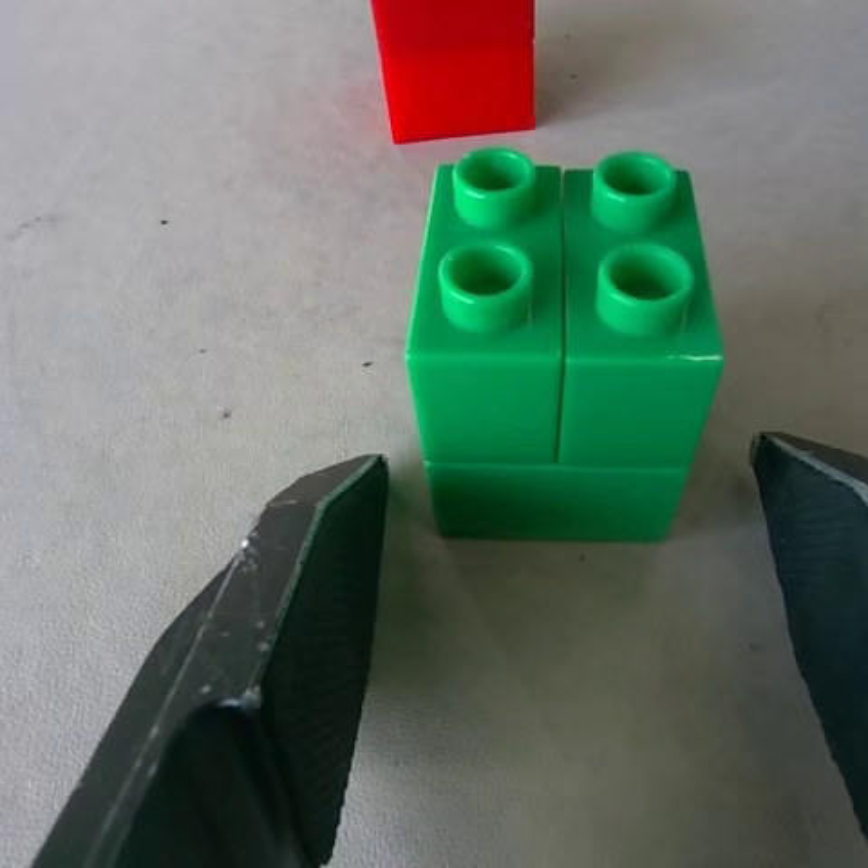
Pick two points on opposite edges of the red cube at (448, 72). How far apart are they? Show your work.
Actual size ≈ 3.0 cm
Endpoints: (382, 72), (534, 72)
Apparent size = 534 - 382 = 152 px
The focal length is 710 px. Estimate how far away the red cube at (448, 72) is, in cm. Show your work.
Distance from the camera = focal length * actual size / apparent size = 710 * 3.0 / 152 = 14.0 cm
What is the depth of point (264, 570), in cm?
6.6
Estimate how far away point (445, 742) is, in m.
0.085
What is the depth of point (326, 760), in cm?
6.8
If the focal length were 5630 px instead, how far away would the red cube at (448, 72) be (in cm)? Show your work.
Distance from the camera = focal length * actual size / apparent size = 5630 * 3.0 / 152 = 111.1 cm
